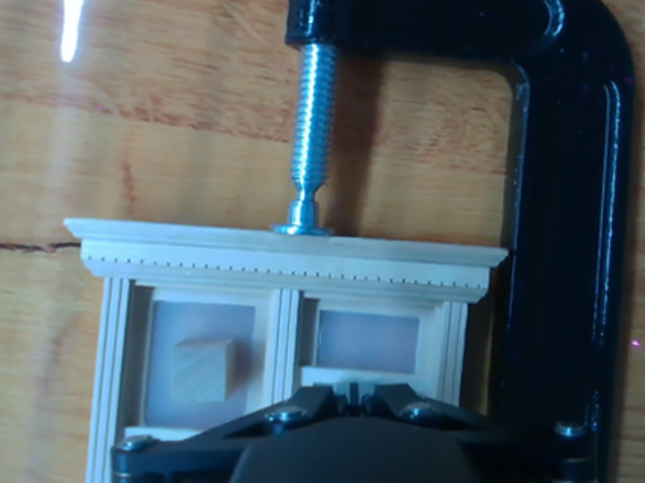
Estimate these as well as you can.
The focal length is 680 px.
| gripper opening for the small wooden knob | 0.021 m |
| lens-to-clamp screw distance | 0.250 m |
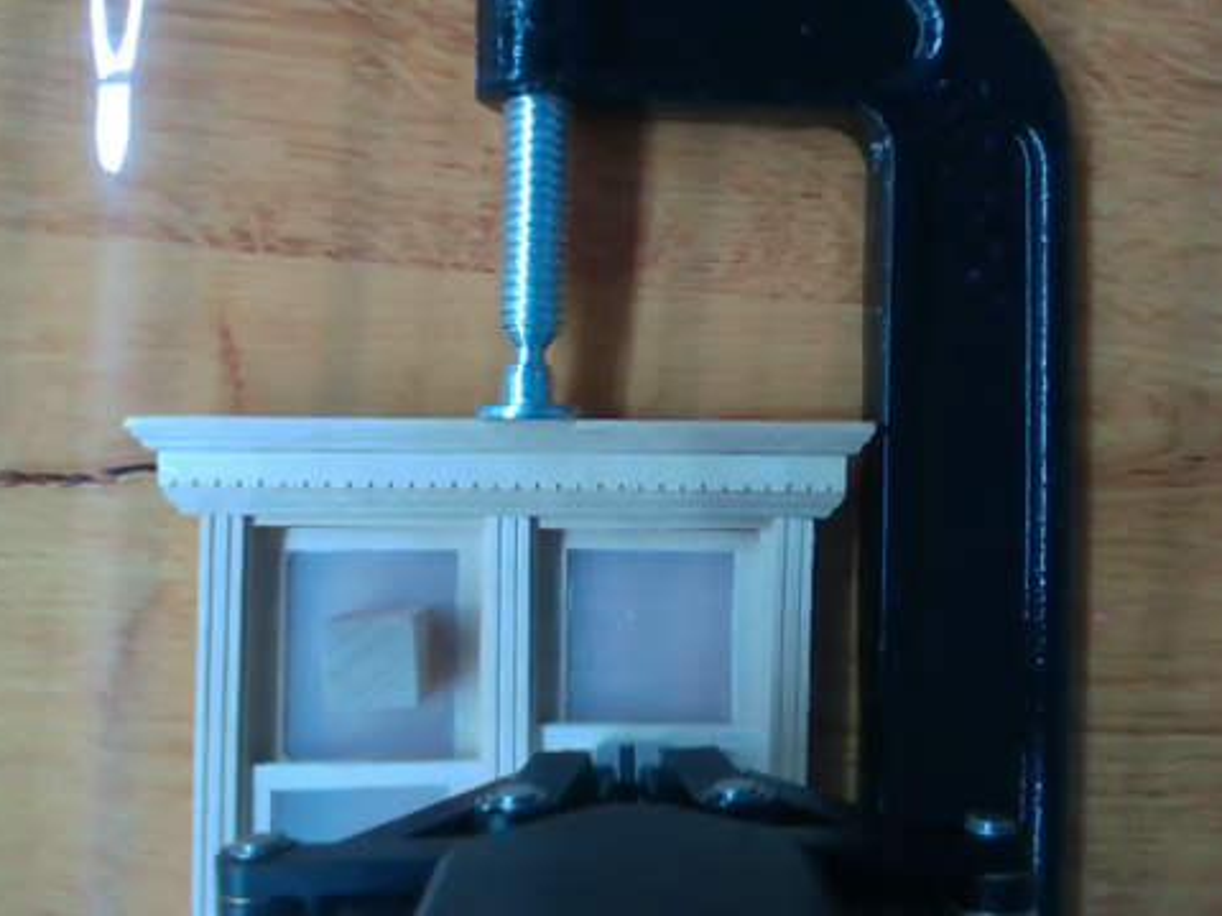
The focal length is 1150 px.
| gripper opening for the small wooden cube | 0.020 m |
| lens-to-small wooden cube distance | 0.251 m |
